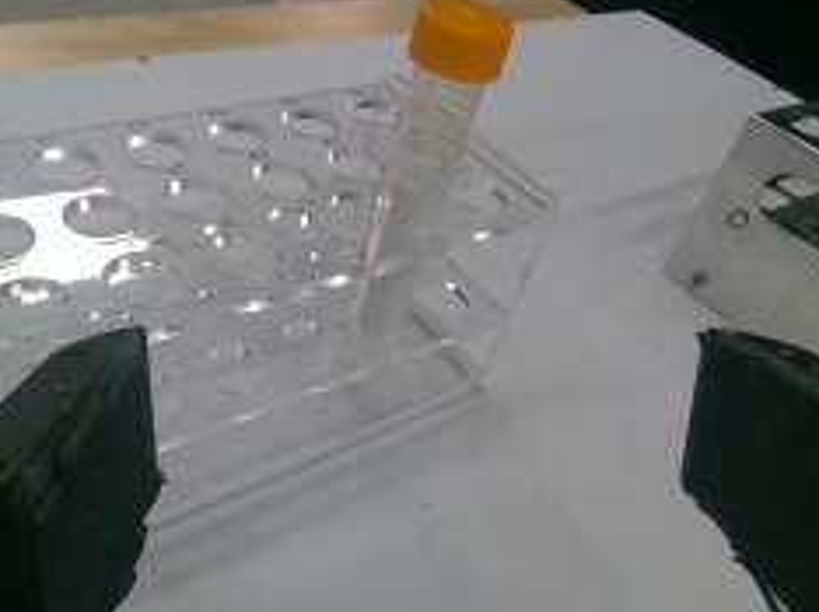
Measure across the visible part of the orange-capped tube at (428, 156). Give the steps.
Real size: about 8.5 cm
Opposite edges: (380, 334), (471, 0)
Apparent size = sqrt((471 - 380)^2 + (334 - 0)^2) = 346 px
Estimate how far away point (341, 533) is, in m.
0.208
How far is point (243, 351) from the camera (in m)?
0.188
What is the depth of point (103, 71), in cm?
37.1
